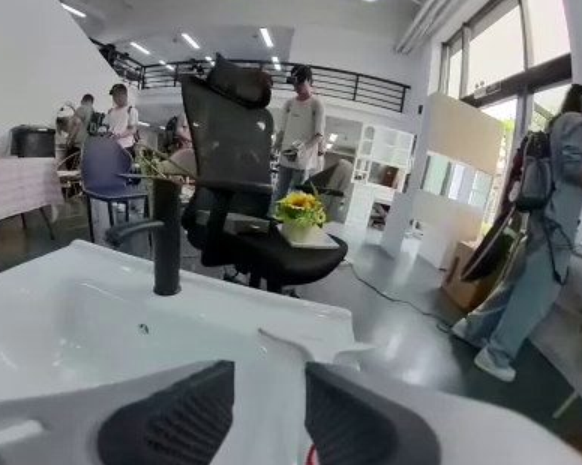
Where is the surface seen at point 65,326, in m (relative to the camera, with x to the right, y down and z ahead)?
(-0.311, 0.125, 0.209)

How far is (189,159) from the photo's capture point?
2.042m

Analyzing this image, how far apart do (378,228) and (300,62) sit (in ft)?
15.312

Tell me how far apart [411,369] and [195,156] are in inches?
52.74

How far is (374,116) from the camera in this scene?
5.352 metres

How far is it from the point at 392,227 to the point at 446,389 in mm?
2296

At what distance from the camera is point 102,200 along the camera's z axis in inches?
46.80

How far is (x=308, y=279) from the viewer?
0.659 meters

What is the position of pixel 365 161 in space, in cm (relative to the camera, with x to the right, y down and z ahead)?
(140.8, -135.1, 415.9)

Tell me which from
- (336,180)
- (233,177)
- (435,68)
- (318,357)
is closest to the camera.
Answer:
(318,357)

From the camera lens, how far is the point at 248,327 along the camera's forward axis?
29.3 centimetres

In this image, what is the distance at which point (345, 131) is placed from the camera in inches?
218.84

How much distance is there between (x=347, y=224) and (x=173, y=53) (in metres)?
6.998

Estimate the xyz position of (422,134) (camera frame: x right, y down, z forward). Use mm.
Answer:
(1508, -1134, 2352)

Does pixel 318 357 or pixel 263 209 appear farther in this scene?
pixel 263 209

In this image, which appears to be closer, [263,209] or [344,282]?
[263,209]

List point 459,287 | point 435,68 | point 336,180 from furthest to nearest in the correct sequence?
point 435,68, point 459,287, point 336,180

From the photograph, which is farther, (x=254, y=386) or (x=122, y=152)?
(x=122, y=152)

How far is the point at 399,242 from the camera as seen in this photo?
8.509ft

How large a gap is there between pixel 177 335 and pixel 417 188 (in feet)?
8.929

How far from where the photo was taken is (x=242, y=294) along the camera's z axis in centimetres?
36.1

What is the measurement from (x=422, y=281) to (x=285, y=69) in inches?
232.90

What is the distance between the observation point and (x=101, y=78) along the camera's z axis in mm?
2984
